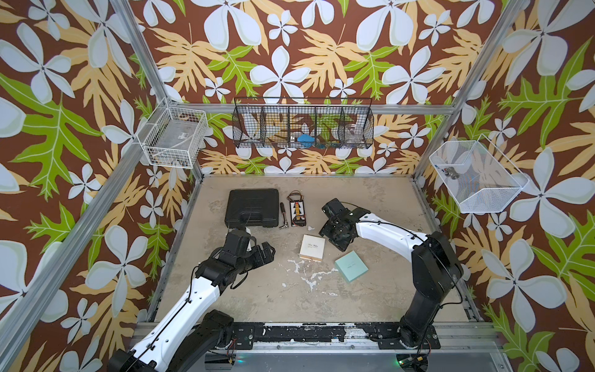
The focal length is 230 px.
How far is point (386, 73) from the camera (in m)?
0.86
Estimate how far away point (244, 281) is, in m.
0.70
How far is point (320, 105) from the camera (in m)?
0.93
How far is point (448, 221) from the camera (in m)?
1.02
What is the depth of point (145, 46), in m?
0.78
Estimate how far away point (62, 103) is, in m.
0.53
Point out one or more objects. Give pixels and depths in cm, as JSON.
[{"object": "black wire basket", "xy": [262, 123], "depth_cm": 98.6}, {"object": "chrome ratchet wrench", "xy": [283, 210], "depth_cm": 107.9}, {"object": "black charging board yellow connectors", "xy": [298, 218], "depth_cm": 104.0}, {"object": "white mesh basket", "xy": [480, 181], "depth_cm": 83.0}, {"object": "black plastic tool case", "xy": [248, 207], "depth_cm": 103.3}, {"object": "white wire basket", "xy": [173, 137], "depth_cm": 86.0}]
